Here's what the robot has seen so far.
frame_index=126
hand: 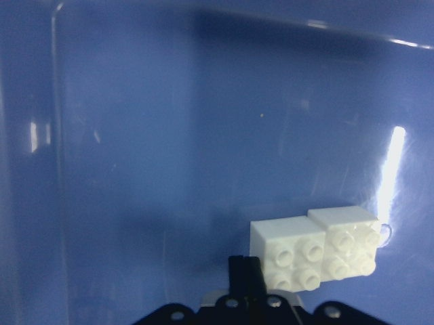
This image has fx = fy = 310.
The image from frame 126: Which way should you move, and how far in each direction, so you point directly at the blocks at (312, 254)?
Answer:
right by 3.3 cm / up by 1.4 cm
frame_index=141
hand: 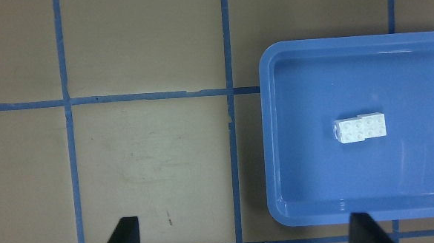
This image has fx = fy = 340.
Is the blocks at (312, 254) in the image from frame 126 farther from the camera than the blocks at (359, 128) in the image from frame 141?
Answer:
no
